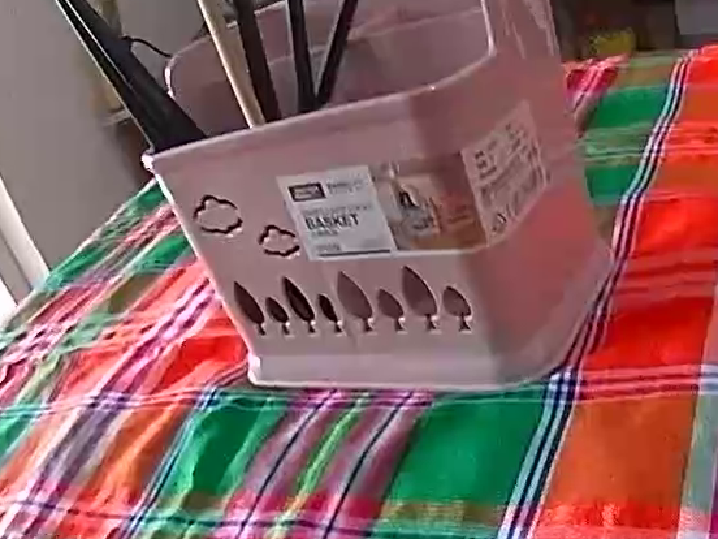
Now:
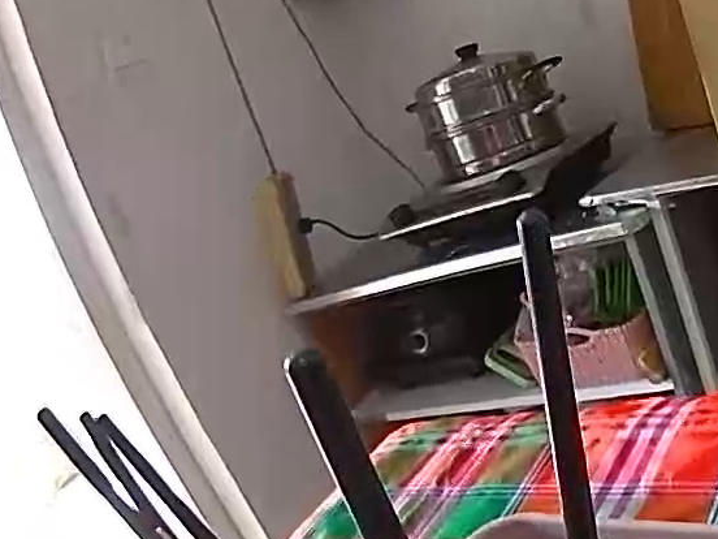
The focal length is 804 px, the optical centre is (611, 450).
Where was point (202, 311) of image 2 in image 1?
[29, 123]
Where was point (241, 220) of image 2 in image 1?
[68, 39]
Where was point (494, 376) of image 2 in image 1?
hidden
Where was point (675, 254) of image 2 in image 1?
hidden
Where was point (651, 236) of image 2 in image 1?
hidden
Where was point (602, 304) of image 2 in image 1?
hidden
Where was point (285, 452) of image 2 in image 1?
hidden
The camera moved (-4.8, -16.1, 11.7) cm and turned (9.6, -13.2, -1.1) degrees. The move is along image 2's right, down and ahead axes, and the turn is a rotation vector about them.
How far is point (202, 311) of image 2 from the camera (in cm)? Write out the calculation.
In image 1: (29, 123)
Lens distortion: too large to triangulate
Depth ≈ 124.6 cm
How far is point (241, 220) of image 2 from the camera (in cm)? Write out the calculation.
In image 1: (68, 39)
Lens distortion: too large to triangulate
Depth ≈ 129.3 cm
